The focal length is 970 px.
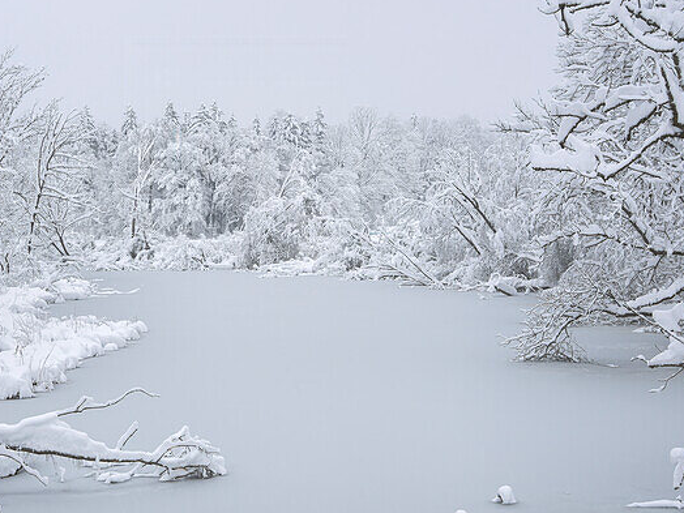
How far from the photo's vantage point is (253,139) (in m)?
60.0

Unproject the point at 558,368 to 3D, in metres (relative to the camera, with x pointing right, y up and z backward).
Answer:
(2.97, -1.57, -13.99)

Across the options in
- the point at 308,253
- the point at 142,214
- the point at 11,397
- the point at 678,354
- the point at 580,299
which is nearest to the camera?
the point at 678,354

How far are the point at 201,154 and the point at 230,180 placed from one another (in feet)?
7.30

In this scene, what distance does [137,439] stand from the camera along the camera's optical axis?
8.89 metres

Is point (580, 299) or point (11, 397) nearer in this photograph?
point (11, 397)

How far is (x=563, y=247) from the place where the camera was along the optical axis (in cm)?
2499

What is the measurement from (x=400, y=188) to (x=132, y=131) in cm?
1833

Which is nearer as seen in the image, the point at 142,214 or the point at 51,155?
the point at 51,155

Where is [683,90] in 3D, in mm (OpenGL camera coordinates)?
(1563, 765, -4780)

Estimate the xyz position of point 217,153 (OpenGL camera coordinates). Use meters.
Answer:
(-7.33, 6.06, -56.53)

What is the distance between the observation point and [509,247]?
95.0 feet

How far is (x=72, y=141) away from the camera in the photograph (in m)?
27.9

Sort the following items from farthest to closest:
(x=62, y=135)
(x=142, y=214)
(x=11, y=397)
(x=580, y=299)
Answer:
(x=142, y=214), (x=62, y=135), (x=580, y=299), (x=11, y=397)

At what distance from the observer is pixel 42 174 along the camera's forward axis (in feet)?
84.3

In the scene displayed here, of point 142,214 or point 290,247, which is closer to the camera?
point 290,247

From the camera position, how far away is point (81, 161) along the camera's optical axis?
1195 inches

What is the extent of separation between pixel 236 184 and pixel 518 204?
2916 cm

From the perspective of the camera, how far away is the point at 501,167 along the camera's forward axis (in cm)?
3337

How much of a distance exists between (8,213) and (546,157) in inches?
911

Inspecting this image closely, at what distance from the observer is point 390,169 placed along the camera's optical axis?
218 ft

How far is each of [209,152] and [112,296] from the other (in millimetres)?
29300

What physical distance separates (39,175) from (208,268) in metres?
22.8
